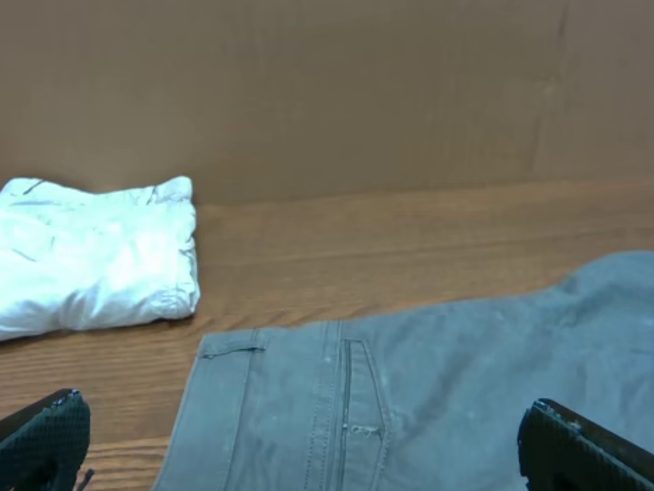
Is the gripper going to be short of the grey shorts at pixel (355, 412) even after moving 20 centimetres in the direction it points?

no

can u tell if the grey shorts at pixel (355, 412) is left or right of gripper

right

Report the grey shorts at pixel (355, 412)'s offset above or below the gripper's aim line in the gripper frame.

down: 15.8 centimetres

